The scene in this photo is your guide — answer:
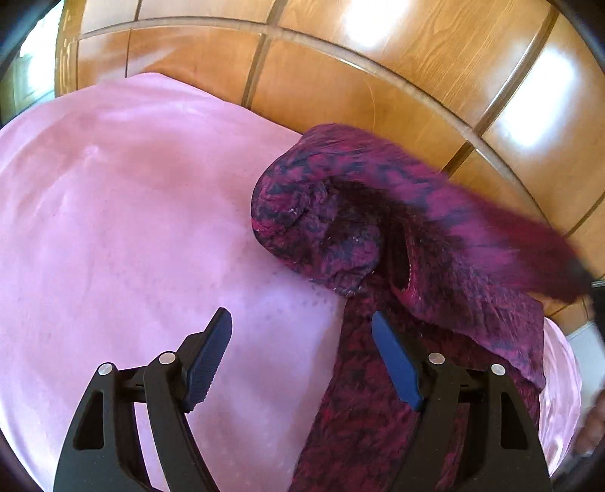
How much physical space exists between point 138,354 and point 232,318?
0.221ft

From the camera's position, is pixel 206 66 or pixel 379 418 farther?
pixel 206 66

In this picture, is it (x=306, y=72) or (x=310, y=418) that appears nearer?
(x=310, y=418)

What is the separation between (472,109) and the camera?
0.265 metres

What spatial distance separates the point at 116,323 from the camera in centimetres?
10.7

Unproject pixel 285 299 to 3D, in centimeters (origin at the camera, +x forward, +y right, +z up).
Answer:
(16.3, -1.3, -3.3)

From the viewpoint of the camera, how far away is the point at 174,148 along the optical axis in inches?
8.30

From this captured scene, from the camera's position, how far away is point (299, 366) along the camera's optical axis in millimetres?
139

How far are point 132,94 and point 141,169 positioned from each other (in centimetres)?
26.1

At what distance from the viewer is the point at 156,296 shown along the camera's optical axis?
5.05 inches

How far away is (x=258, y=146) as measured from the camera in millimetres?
263

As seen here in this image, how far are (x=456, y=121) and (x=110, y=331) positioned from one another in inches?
20.24

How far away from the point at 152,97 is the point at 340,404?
1.553ft

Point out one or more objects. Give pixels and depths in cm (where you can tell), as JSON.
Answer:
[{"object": "pink cloth", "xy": [132, 211], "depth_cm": 15.2}, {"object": "glass-topped wooden table", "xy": [340, 76]}]

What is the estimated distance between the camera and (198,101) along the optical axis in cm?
29.4

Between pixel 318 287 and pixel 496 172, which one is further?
pixel 496 172

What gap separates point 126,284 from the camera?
0.403 feet

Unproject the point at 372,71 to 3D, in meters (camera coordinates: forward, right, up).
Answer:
(0.287, 0.113, 0.298)
